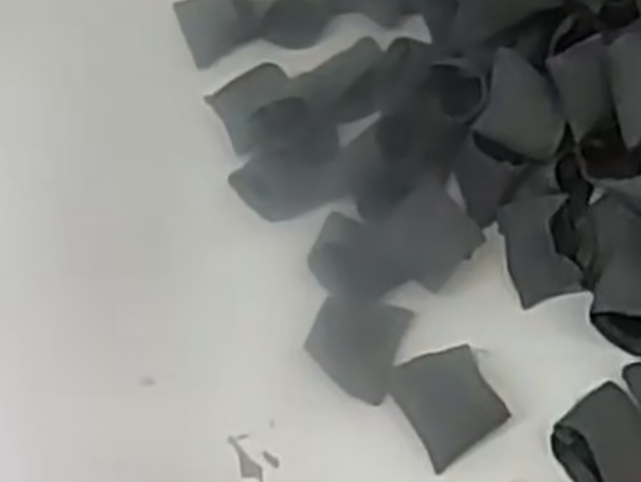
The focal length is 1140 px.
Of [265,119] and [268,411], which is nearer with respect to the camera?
[268,411]

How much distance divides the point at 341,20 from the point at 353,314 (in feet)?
0.529

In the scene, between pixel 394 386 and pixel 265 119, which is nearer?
pixel 394 386

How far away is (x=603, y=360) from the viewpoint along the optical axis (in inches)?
17.38

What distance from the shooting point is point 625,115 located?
44.8 cm

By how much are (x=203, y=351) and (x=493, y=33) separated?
0.582ft

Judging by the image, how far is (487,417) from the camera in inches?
16.85

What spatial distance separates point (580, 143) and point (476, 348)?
96 millimetres

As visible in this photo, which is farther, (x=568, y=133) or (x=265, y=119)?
(x=265, y=119)

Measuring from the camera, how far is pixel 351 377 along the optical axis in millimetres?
446

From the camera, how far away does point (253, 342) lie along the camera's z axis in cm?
46.1

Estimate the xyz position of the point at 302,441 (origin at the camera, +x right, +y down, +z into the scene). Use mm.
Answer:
(-7, 76, 439)

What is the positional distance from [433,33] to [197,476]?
0.233 m

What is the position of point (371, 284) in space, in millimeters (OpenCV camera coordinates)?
(20, 18, 462)

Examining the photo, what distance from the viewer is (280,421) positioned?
44.3 centimetres

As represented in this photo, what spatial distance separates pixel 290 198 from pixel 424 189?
0.192 feet

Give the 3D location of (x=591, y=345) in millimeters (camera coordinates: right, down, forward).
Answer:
(106, 41, 445)

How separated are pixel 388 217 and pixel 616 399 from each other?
0.381ft

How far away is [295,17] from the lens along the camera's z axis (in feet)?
1.770

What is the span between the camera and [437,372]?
1.436ft

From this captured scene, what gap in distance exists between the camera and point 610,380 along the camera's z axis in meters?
0.436
